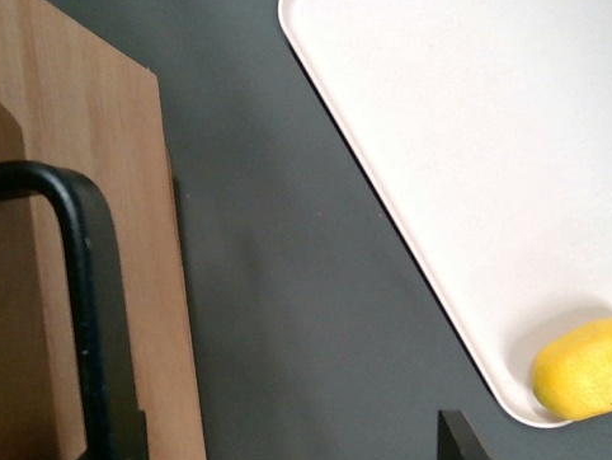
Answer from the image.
[request] Need depth of the point at [295, 5] from the camera.
[reply] 38.5 cm
[request] which of the point at [188, 258] and the point at [512, 306] does the camera see from farther away
[reply] the point at [188, 258]
[request] please estimate depth for the point at [98, 216]
[reply] 12.9 cm
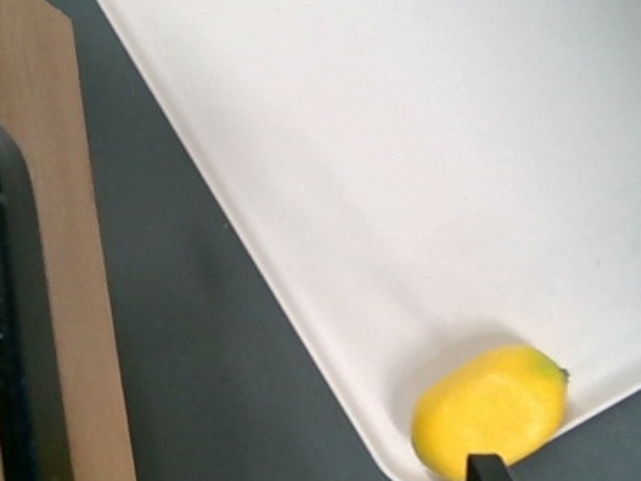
[request] Need depth of the point at [551, 53] from the camera.
[reply] 36.2 cm
[request] which of the point at [95, 242] and the point at [245, 312] does the camera see from farther away
[reply] the point at [245, 312]
[request] please estimate depth for the point at [149, 88]
[reply] 40.2 cm
